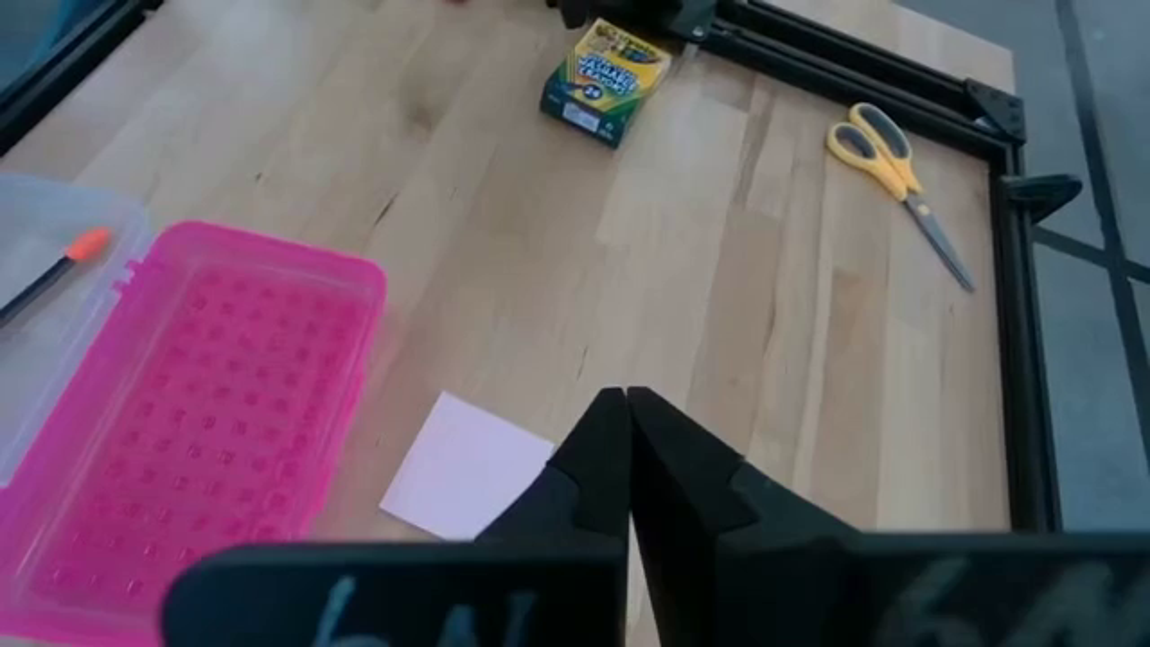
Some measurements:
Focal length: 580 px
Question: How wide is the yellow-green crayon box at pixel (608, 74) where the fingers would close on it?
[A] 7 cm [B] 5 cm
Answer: A

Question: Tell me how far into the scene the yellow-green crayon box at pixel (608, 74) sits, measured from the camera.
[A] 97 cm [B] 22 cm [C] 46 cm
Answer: C

